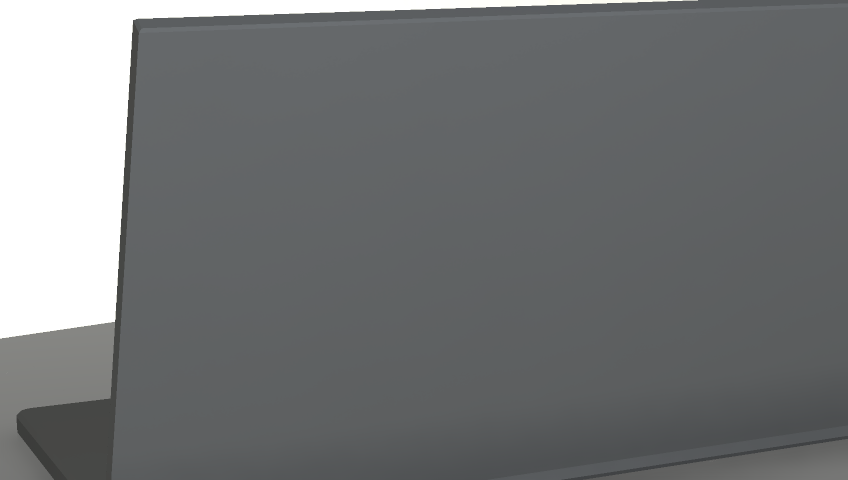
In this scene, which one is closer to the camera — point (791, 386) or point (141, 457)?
point (141, 457)

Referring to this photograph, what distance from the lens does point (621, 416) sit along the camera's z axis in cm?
67.0

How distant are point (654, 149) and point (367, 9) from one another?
3.060 m

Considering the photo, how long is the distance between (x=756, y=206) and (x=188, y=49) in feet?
0.788

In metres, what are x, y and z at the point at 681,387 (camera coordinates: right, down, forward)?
(0.105, 0.060, 0.672)

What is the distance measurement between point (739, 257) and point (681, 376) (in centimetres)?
6.0

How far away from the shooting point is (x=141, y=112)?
0.505 meters

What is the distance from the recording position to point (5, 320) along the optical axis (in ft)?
9.539

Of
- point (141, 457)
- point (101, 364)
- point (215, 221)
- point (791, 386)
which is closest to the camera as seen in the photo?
point (215, 221)

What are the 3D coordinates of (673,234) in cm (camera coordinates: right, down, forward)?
(9.4, -0.2, 61.9)

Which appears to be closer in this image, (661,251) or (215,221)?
(215,221)

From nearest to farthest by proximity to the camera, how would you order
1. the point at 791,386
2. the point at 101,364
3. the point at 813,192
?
1. the point at 813,192
2. the point at 791,386
3. the point at 101,364

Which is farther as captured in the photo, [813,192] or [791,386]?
[791,386]

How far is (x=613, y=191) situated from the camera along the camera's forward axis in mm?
595

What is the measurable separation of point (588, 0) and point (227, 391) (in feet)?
12.356

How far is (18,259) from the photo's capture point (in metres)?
2.924

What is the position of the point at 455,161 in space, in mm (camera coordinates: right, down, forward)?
(11, -27, 560)

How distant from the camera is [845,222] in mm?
649

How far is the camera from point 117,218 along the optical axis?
121.75 inches

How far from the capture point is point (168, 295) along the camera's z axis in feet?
1.805

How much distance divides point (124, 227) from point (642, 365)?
0.751ft

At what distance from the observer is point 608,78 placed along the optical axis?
0.563 metres

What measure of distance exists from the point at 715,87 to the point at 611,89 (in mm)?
42
